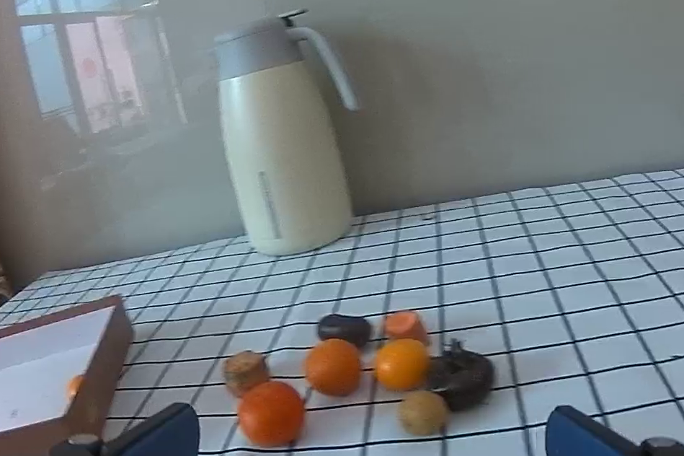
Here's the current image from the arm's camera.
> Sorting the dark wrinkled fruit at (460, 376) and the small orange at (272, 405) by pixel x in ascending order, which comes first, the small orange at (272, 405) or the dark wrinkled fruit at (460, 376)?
the small orange
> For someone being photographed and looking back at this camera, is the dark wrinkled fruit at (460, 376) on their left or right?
left
